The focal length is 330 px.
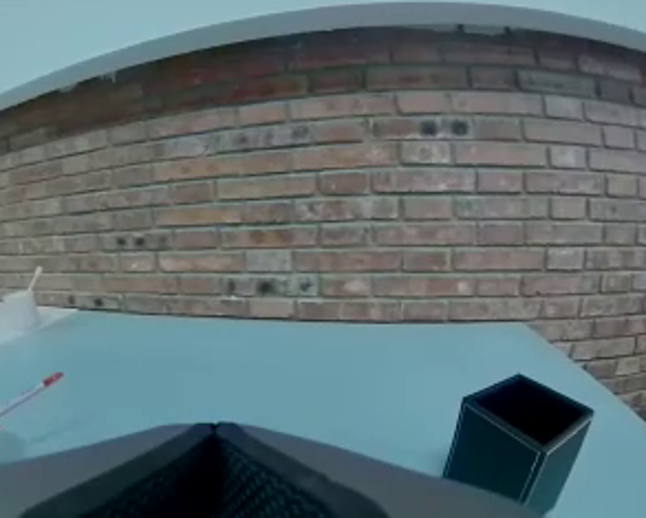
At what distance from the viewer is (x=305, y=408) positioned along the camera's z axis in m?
0.443

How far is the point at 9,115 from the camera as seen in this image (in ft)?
2.299

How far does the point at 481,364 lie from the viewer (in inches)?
22.91

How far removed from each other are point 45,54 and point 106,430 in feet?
2.872

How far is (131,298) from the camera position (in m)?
0.793

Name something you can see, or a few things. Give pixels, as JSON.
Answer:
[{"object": "pen holder", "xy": [519, 441]}, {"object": "marker", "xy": [27, 395]}]

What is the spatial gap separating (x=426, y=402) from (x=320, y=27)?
28.26 inches

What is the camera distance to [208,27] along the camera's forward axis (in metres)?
0.567

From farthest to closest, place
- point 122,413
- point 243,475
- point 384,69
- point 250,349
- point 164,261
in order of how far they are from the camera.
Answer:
point 164,261 → point 384,69 → point 250,349 → point 122,413 → point 243,475

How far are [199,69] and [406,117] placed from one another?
0.490 meters

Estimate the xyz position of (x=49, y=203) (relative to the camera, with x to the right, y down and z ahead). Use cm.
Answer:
(-78.3, -17.3, 75.1)

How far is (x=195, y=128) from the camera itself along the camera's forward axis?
725 mm

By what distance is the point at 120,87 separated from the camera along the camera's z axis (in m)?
0.702

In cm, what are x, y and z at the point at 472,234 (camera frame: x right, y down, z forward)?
(33.7, -5.3, 76.3)

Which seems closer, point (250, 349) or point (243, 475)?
point (243, 475)

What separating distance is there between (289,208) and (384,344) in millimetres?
355

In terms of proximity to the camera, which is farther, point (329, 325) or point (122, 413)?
point (329, 325)

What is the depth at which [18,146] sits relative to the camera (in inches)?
28.31
